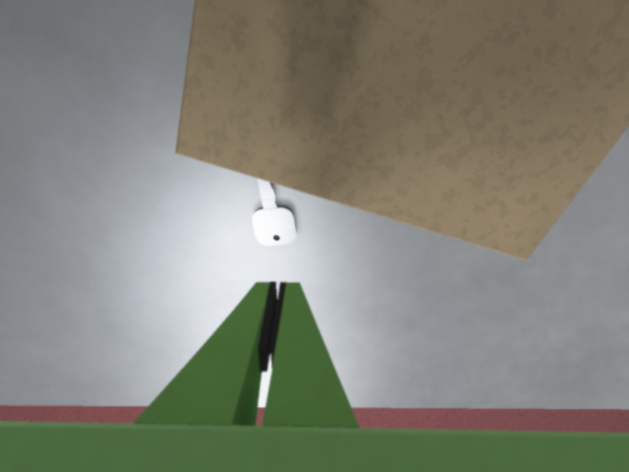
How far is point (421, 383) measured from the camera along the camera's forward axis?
25.0 cm

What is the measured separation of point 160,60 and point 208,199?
0.064m

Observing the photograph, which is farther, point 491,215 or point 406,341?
point 406,341

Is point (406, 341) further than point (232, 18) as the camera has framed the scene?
Yes

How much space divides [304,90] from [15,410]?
209.2 cm

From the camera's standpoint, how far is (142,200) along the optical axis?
0.183 m

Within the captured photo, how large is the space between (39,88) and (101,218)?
0.064m

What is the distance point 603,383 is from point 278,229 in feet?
0.806

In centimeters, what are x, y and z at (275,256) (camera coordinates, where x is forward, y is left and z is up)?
(19.9, 2.1, -1.1)

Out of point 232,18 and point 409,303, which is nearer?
point 232,18

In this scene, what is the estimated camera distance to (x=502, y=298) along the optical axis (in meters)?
0.211

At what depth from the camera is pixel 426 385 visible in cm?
25.2

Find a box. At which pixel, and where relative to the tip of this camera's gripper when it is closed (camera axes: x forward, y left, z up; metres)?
(414, 105), offset (-0.002, -0.039, 0.054)

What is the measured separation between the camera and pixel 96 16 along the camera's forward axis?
0.143 meters

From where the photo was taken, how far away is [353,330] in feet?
0.743

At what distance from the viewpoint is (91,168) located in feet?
0.576

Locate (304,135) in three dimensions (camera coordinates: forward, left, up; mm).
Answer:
(110, 3, 30)

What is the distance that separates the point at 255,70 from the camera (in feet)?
0.330

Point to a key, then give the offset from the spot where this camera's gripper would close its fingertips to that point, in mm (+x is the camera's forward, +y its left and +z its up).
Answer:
[273,218], offset (77, 10, 25)
